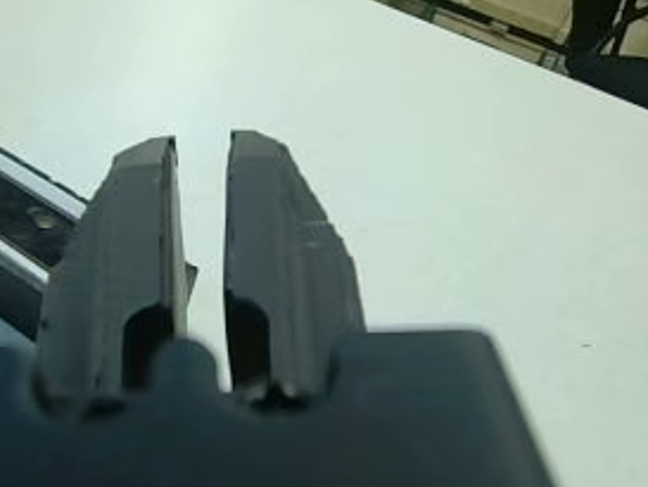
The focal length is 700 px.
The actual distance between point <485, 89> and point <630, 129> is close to 0.116 m.
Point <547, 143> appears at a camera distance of 0.510 m.
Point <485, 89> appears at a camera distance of 0.571 m.
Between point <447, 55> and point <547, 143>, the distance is 0.154 m.
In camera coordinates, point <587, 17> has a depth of 2.332 m.
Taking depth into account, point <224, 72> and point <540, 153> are 0.213 m apart.
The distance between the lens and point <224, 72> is 0.444 m.
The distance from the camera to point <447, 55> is 0.625 m.
